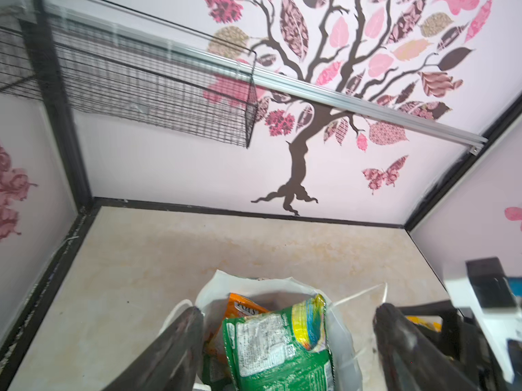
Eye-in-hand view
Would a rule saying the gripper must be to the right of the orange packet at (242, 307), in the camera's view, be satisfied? yes
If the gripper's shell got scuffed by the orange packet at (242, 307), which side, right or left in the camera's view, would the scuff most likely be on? left
